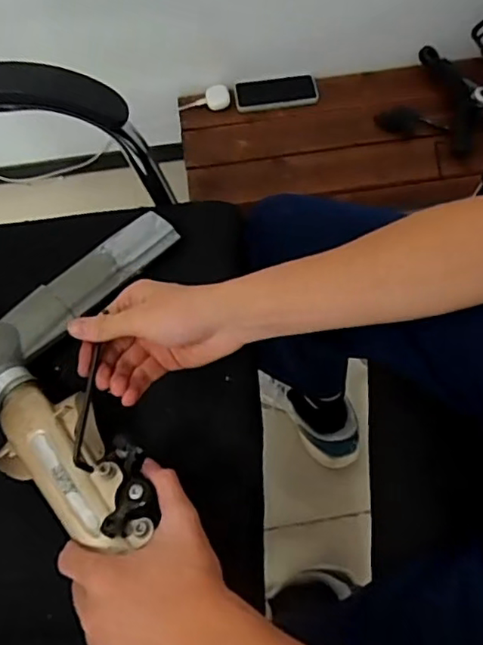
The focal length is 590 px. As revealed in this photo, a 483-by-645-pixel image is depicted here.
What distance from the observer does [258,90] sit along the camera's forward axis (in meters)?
1.136

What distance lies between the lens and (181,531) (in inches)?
17.41

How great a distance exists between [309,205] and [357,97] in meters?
0.628

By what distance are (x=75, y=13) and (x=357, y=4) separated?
47.3 centimetres

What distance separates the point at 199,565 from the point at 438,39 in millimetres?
1071

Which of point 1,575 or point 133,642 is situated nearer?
point 133,642

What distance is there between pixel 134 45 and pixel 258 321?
0.757 m

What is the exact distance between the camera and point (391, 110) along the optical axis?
3.639ft

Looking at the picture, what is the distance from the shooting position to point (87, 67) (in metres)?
1.063

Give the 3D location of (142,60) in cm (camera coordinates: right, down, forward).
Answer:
(-18.4, -48.6, 103.8)

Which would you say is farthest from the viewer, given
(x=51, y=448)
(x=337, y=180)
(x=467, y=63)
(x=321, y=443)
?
(x=467, y=63)

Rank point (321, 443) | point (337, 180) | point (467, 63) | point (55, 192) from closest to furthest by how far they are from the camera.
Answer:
point (321, 443), point (337, 180), point (467, 63), point (55, 192)

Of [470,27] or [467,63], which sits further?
[467,63]

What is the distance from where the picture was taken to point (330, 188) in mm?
1059

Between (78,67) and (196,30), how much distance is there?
259 mm

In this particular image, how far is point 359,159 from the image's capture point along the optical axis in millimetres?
1069

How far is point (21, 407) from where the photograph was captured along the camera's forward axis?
541mm

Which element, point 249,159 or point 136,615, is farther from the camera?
point 249,159

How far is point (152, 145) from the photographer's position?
4.163 feet

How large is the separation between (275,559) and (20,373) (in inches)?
21.78

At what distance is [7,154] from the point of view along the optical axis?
4.000ft

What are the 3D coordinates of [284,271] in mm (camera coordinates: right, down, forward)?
(33, -40, 448)

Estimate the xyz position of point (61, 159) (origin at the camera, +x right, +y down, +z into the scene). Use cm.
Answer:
(-38.7, -35.5, 124.7)
